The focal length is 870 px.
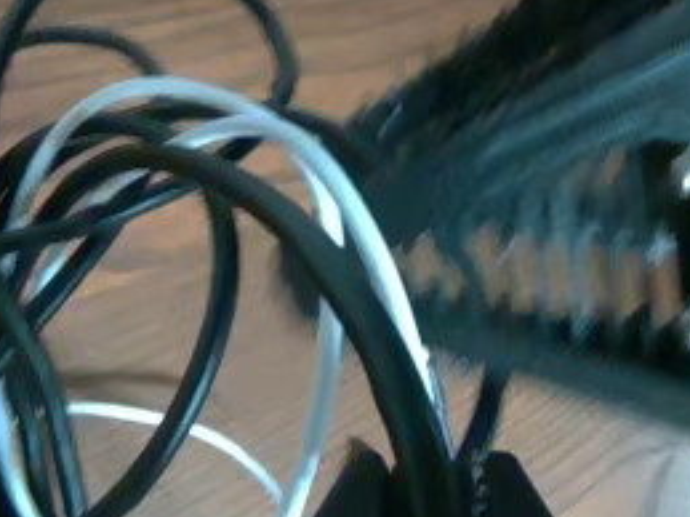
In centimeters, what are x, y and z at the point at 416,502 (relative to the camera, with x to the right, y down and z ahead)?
(0.7, 2.3, 8.5)

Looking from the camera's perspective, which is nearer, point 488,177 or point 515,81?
point 488,177

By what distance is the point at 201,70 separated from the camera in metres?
0.323

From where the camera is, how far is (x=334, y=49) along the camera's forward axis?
0.355 metres

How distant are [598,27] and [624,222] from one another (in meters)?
0.042

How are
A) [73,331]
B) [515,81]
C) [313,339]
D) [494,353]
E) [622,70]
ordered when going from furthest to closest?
[313,339] > [73,331] > [515,81] > [494,353] > [622,70]

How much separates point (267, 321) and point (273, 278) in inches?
0.64

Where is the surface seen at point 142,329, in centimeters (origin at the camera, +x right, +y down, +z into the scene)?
(-6.7, 2.3, 30.0)

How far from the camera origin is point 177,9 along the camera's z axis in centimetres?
32.1

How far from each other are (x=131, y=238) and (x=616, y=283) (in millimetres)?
205

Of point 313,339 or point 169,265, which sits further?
point 313,339

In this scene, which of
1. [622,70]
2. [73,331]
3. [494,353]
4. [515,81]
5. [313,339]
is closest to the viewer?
[622,70]

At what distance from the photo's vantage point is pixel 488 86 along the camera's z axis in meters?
0.155

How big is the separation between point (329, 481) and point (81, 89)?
165 millimetres

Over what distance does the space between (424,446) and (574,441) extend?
13.10 inches

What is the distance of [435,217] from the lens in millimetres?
127

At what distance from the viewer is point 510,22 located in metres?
0.160

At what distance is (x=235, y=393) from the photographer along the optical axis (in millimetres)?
315

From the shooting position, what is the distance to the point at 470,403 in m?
0.366

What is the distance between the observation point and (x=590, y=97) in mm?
114

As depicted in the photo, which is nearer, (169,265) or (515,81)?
(515,81)

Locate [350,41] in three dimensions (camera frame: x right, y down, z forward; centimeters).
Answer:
(0.3, -9.1, 35.9)

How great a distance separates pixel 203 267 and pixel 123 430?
0.198ft
